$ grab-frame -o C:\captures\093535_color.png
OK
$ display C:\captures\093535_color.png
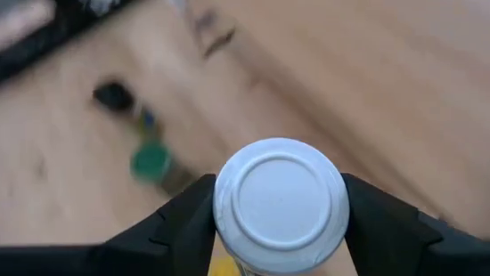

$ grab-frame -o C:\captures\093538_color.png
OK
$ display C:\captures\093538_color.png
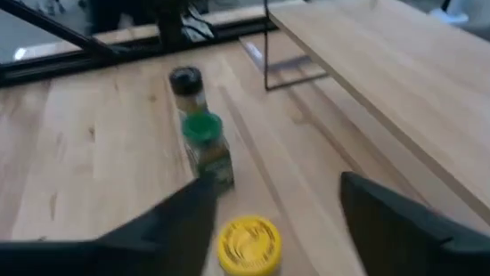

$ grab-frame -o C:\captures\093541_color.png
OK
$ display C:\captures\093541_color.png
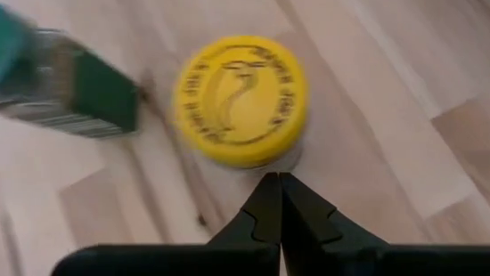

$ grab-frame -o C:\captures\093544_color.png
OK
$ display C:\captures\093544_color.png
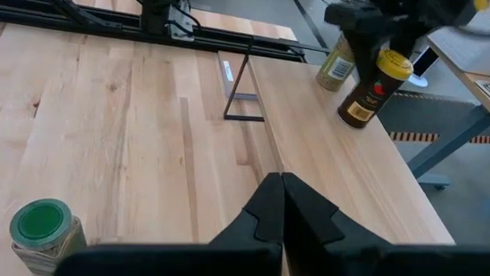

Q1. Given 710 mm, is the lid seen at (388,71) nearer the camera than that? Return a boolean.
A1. true

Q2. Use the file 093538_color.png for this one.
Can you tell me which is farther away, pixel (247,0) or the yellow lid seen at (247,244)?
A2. pixel (247,0)

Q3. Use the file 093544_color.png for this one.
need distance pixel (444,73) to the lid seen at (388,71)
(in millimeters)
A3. ~3366 mm

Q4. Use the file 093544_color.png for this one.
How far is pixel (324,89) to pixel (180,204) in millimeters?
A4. ~287 mm

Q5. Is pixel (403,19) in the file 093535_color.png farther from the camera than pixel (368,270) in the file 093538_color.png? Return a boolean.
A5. true

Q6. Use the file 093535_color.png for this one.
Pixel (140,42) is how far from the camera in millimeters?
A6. ~529 mm

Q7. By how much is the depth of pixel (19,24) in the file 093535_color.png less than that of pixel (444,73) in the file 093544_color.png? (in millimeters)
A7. 2407 mm

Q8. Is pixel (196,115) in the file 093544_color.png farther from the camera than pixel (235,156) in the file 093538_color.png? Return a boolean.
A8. true

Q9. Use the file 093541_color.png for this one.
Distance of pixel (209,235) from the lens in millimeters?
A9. ~204 mm

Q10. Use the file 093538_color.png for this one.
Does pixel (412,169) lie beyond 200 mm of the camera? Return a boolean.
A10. true

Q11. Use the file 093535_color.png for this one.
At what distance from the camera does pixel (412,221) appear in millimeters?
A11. ~66 mm

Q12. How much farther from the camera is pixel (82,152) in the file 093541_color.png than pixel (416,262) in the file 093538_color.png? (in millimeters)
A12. 170 mm

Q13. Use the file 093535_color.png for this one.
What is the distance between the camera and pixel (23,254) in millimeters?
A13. ~35 mm

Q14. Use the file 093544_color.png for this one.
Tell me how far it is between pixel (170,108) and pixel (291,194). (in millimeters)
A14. ~493 mm

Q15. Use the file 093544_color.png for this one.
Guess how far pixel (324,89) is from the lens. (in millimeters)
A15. ~463 mm

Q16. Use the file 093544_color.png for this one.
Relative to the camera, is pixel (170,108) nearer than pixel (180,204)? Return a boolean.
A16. false

